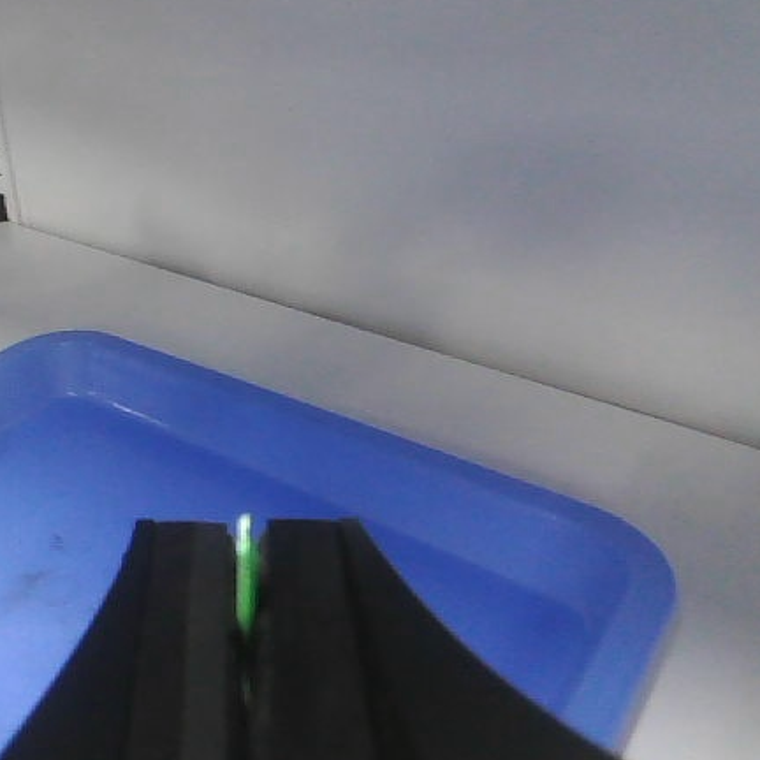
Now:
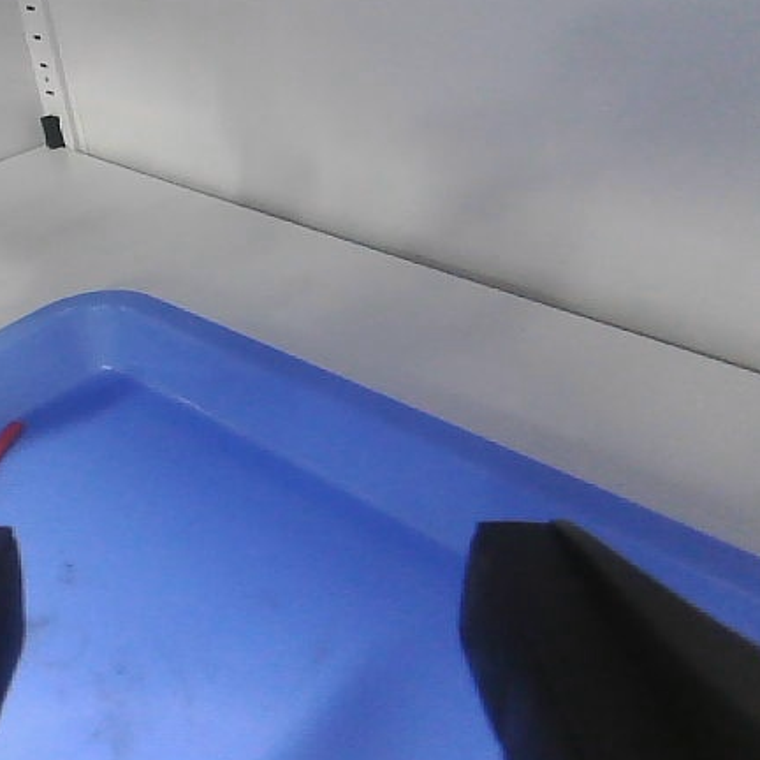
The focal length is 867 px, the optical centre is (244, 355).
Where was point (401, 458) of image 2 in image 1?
[319, 448]
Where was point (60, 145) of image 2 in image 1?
[4, 219]
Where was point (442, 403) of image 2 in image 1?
[346, 419]
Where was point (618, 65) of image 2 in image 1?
[470, 163]
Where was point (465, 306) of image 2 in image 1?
[361, 349]
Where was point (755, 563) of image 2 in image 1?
[571, 505]
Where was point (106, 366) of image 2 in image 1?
[71, 393]
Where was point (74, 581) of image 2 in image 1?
[63, 547]
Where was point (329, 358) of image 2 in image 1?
[255, 387]
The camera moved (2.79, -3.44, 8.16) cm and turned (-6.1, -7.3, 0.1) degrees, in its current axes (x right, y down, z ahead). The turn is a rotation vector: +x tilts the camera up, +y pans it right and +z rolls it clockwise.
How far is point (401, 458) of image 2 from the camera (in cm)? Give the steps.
Match in image 1: (319, 448)
Lens distortion: small
With the camera's turn undone = (319, 448) rotated by (6.1, 7.3, -0.1) degrees = (432, 356)
Parallax in y = 356 - 458 = -102 px
Pixels from centre = 356 - 355 = 1 px
Depth = (focal length · move down - pixels from centre · move ahead) / parallax = (867 · (-3.44) - 1 · 8.16) / (-102) = (-2982.48 - 8.16) / (-102) = -2990.64 / (-102) = 29.3 cm
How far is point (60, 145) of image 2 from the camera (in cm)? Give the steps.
Match in image 1: (4, 219)
Lens distortion: small
With the camera's turn undone = (4, 219) rotated by (6.1, 7.3, -0.1) degrees = (115, 128)
Parallax in x = 115 - 60 = 55 px
Pixels from centre = 115 - 244 = -129 px
Depth = (focal length · move right - pixels from centre · move ahead) / parallax = (867 · 2.79 - (-129) · 8.16) / 55 = (2418.93 - (-1052.64)) / 55 = 3471.57 / 55 = 63.1 cm
